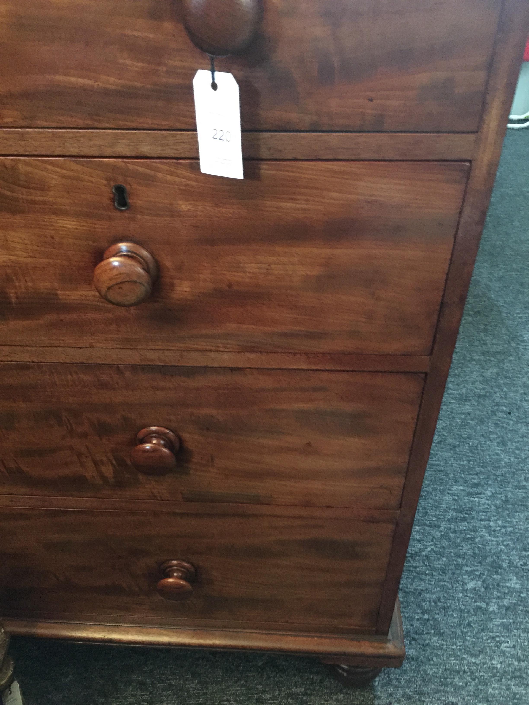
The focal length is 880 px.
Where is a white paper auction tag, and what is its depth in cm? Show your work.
Location: (218, 124)
Edge pixels: (209, 72), (223, 175)
Span in pixels = √((223 − 209)² + (175 − 72)²) = 104 px
Physical span ≈ 10.8 cm
Depth = focal length × physical span ÷ span in pixels = 880 × 10.8 ÷ 104 = 91.4 cm
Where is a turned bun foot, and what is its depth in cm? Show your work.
Location: (354, 675)
Edge pixels: (333, 672), (376, 676)
Span in pixels = √((376 − 333)² + (676 − 672)²) = 43 px
Physical span ≈ 7.2 cm
Depth = focal length × physical span ÷ span in pixels = 880 × 7.2 ÷ 43 = 147.3 cm
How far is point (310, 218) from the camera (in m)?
0.97
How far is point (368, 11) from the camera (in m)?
0.86
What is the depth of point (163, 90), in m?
0.91
